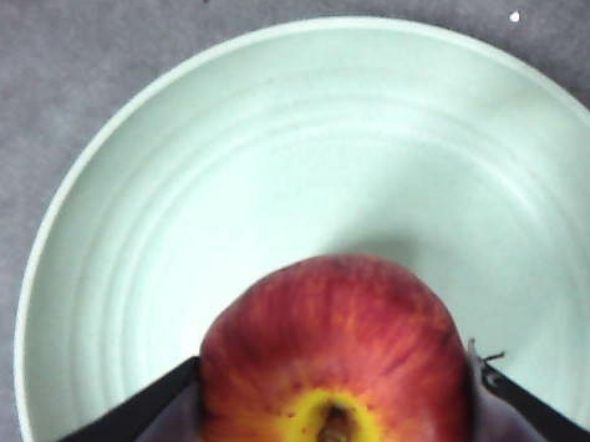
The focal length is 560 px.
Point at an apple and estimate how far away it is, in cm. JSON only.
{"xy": [335, 385], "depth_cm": 11.3}
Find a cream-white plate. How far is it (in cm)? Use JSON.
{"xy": [398, 141], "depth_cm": 18.9}
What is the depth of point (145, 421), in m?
0.10
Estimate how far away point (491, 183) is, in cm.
18.6
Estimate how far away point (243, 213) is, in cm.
19.2
